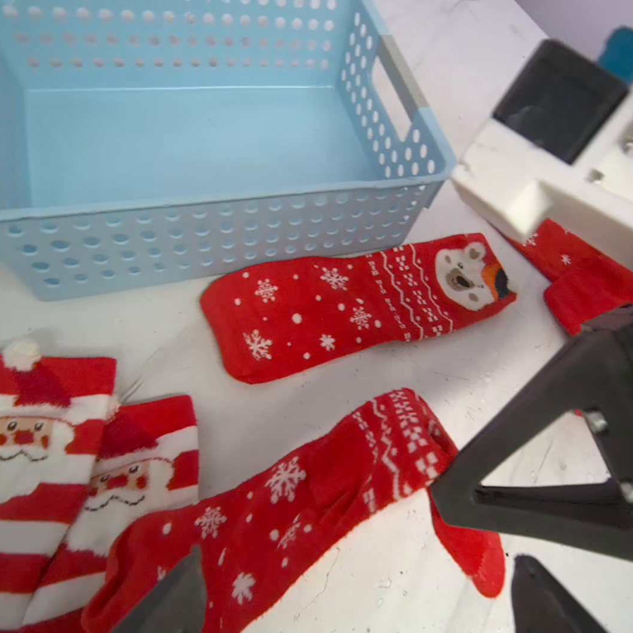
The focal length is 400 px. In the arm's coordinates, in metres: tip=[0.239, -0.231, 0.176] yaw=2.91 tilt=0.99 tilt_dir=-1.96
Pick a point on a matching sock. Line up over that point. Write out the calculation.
Matching sock: at (585, 298)
Going straight down, the gripper lands at: (301, 583)
Offset right in the image ≈ 0.236 m
Offset up in the image ≈ 0.210 m
Image right, in the arm's axes = (cos(yaw), sin(yaw)) = (cos(2.91), sin(2.91)) = (-0.973, 0.230)
Image up, in the arm's axes = (-sin(yaw), cos(yaw)) = (-0.230, -0.973)
Move = offset right * image right + offset up * image up = 0.236 * (-0.973, 0.230) + 0.210 * (-0.230, -0.973) = (-0.278, -0.150) m
New position = tip + move = (0.239, -0.231) + (-0.278, -0.150) = (-0.039, -0.381) m
Length of the move = sqrt((-0.278)^2 + (-0.150)^2) = 0.316 m
Lined up to begin with (within 0.02 m)? 0.316 >= 0.02, so no
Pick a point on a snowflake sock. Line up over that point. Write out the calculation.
Snowflake sock: at (299, 313)
Going straight down, the gripper lands at: (301, 583)
Offset right in the image ≈ -0.015 m
Offset up in the image ≈ 0.162 m
Image right, in the arm's axes = (cos(yaw), sin(yaw)) = (cos(2.91), sin(2.91)) = (-0.973, 0.230)
Image up, in the arm's axes = (-sin(yaw), cos(yaw)) = (-0.230, -0.973)
Move = offset right * image right + offset up * image up = -0.015 * (-0.973, 0.230) + 0.162 * (-0.230, -0.973) = (-0.023, -0.161) m
New position = tip + move = (0.239, -0.231) + (-0.023, -0.161) = (0.216, -0.392) m
Length of the move = sqrt((-0.023)^2 + (-0.161)^2) = 0.163 m
Lined up to begin with (within 0.02 m)? 0.163 >= 0.02, so no
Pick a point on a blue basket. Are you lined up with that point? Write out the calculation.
Blue basket: at (149, 142)
Going straight down, the gripper lands at: (301, 583)
Offset right in the image ≈ -0.147 m
Offset up in the image ≈ 0.296 m
Image right, in the arm's axes = (cos(yaw), sin(yaw)) = (cos(2.91), sin(2.91)) = (-0.973, 0.230)
Image up, in the arm's axes = (-sin(yaw), cos(yaw)) = (-0.230, -0.973)
Move = offset right * image right + offset up * image up = -0.147 * (-0.973, 0.230) + 0.296 * (-0.230, -0.973) = (0.075, -0.322) m
New position = tip + move = (0.239, -0.231) + (0.075, -0.322) = (0.314, -0.553) m
Length of the move = sqrt(0.075^2 + (-0.322)^2) = 0.331 m
Lined up (within 0.02 m)? 0.331 >= 0.02, so no
